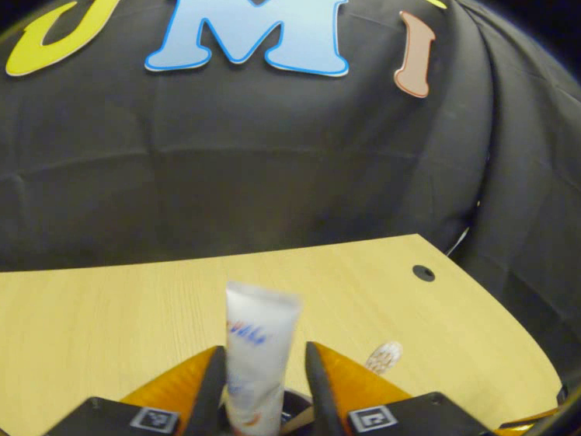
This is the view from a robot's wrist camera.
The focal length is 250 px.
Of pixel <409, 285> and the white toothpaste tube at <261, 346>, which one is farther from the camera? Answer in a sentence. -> Of the two, the white toothpaste tube at <261, 346> and pixel <409, 285>, the farther is pixel <409, 285>.
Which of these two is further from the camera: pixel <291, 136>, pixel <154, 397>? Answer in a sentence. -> Between pixel <291, 136> and pixel <154, 397>, the one lying at greater depth is pixel <291, 136>.
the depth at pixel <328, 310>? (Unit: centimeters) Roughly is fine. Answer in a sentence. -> The depth at pixel <328, 310> is 35 cm.
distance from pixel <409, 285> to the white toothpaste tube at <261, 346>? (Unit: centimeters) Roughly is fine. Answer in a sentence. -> The actual distance between pixel <409, 285> and the white toothpaste tube at <261, 346> is close to 41 cm.
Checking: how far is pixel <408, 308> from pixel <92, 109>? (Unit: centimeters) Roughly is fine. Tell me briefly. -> Straight-line distance, pixel <408, 308> to pixel <92, 109>: 72 cm.
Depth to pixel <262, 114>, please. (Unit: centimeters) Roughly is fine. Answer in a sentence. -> Looking through the camera, pixel <262, 114> is about 48 cm away.
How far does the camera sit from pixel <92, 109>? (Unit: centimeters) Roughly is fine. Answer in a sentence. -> Relative to the camera, pixel <92, 109> sits at a depth of 32 cm.
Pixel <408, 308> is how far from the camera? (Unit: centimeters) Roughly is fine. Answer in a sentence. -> Seen from the camera, pixel <408, 308> lies at a depth of 37 cm.
